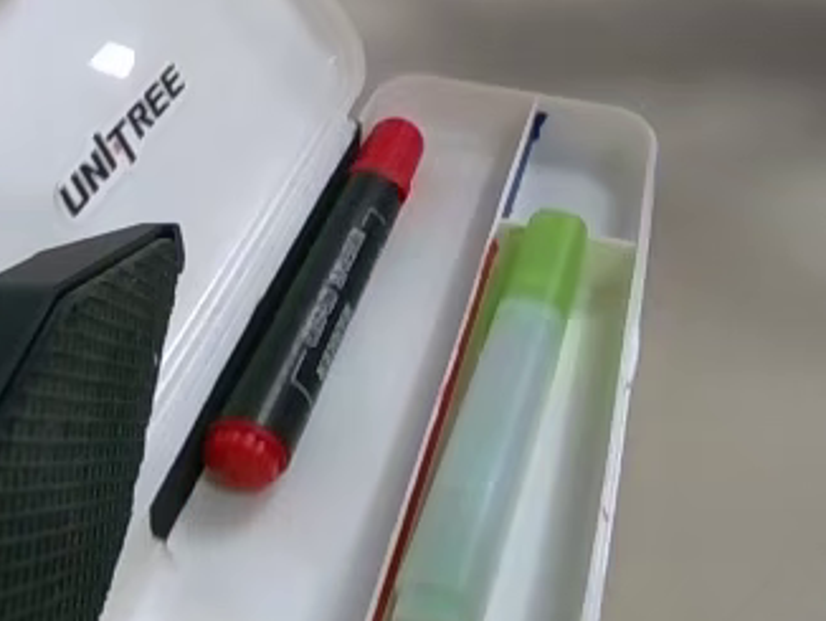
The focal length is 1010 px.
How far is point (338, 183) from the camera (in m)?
0.273
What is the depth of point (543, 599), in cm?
19.2
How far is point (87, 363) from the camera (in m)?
0.078
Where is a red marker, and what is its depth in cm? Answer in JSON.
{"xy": [252, 439], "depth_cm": 20.4}
